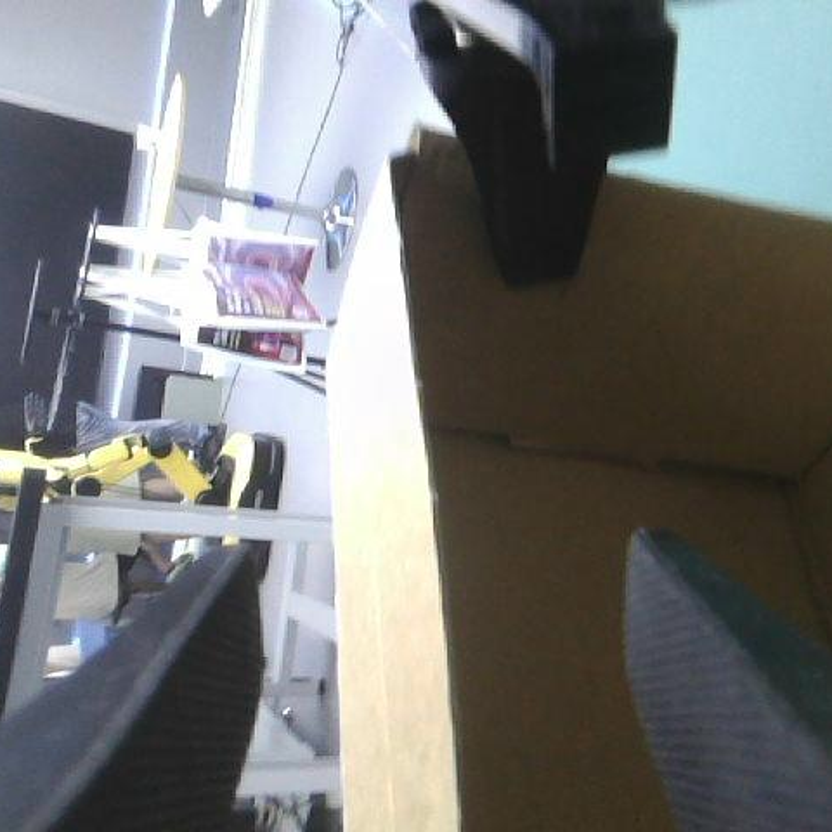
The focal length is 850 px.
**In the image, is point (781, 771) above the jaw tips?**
No.

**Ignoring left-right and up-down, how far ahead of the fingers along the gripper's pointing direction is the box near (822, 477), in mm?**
170mm.

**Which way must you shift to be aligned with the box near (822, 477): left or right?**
Right.

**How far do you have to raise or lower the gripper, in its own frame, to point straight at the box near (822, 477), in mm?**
70mm down.

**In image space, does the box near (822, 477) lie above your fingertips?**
Yes.

